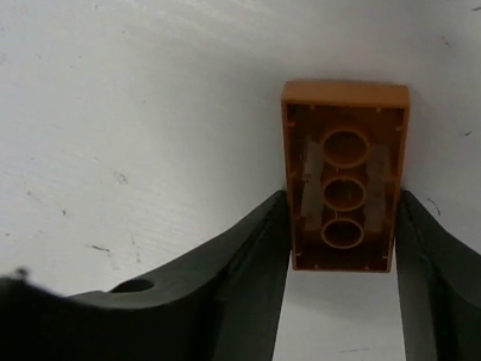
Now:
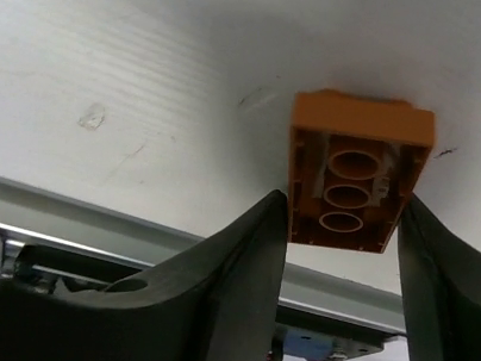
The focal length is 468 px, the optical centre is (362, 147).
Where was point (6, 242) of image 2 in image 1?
out of view
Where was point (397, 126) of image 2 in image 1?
moved
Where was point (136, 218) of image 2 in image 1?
out of view
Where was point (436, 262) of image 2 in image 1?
on the gripper
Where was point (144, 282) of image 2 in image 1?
on the gripper
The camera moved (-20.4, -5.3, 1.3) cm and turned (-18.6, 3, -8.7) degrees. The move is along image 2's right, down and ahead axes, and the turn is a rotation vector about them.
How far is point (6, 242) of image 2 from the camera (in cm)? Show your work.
In image 1: out of view, so can't triangulate
Depth ≈ 18.6 cm
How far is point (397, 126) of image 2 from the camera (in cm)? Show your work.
In image 1: it moved, so can't triangulate
Depth ≈ 10.1 cm
